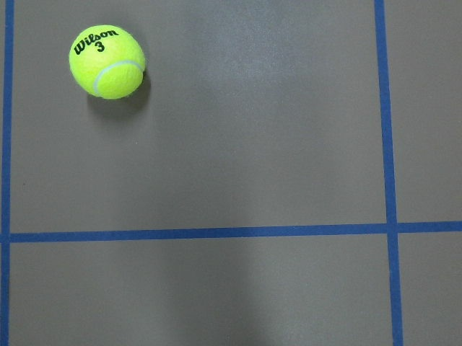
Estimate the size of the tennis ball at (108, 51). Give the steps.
Real size ≈ 6.5 cm
Endpoints: (99, 95), (114, 26)
Size in pixels = √((114 - 99)² + (95 - 26)²) = 71 px
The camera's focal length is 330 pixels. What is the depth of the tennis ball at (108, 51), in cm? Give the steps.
Distance from the camera = focal length · real size / size in pixels = 330 · 6.5 / 71 = 30.2 cm
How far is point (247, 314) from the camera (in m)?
0.337
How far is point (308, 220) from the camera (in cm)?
33.8
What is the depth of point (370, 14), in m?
0.344
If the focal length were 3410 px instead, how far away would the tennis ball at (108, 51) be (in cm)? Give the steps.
Distance from the camera = focal length · real size / size in pixels = 3410 · 6.5 / 71 = 312.2 cm
